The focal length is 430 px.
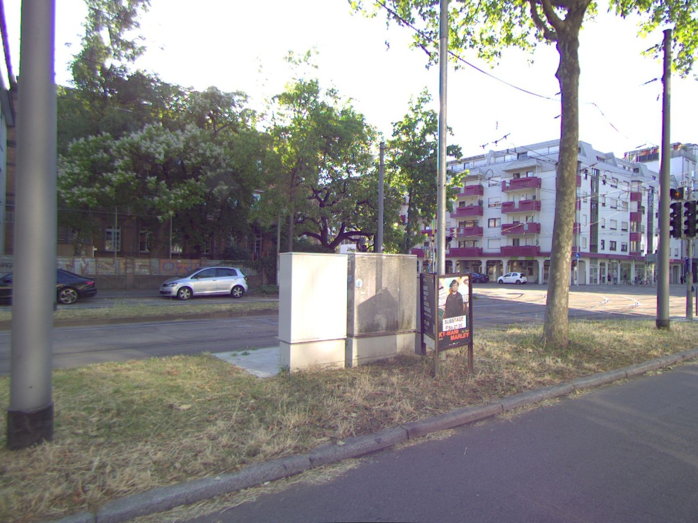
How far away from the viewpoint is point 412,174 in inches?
1141

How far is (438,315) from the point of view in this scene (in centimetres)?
513

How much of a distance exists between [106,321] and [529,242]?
166 feet

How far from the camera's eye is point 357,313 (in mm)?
5826

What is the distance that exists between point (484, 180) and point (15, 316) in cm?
6093

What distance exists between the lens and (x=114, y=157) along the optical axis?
2313 cm

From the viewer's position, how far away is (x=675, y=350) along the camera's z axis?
6.90 m

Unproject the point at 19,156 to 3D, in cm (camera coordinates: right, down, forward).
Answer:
(-227, -70, 311)

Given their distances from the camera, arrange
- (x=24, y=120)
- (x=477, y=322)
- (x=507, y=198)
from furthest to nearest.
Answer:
1. (x=507, y=198)
2. (x=477, y=322)
3. (x=24, y=120)

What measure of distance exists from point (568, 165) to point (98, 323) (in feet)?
36.4

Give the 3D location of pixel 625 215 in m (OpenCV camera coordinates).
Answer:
(39.79, -6.35, 59.54)

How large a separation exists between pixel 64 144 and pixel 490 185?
49522 mm

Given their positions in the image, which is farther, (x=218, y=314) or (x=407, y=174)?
(x=407, y=174)

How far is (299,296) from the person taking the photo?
5.36m

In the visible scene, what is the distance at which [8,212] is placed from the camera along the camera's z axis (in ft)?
10.4

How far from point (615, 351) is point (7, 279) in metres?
7.34

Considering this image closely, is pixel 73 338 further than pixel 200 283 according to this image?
No

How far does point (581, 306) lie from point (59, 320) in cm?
1755

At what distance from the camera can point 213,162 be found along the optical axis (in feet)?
79.4

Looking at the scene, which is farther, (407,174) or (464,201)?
(464,201)

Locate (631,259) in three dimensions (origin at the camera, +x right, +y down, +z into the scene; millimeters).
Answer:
(41617, -241, 60914)

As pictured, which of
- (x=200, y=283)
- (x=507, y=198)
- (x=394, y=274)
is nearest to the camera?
(x=394, y=274)

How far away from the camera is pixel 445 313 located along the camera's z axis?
5.19 metres
